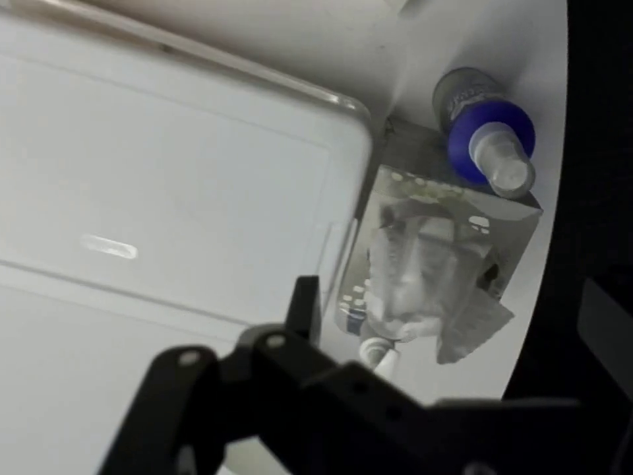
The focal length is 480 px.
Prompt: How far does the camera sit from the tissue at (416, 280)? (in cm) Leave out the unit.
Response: 32.6

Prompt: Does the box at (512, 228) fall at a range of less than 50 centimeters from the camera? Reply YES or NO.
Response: YES

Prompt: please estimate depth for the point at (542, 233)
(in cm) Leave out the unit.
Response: 41.7

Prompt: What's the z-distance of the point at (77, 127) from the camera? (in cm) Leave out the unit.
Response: 31.9

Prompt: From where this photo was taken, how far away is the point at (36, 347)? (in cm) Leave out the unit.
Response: 54.0

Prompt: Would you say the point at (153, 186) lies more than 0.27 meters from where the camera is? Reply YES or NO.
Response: YES

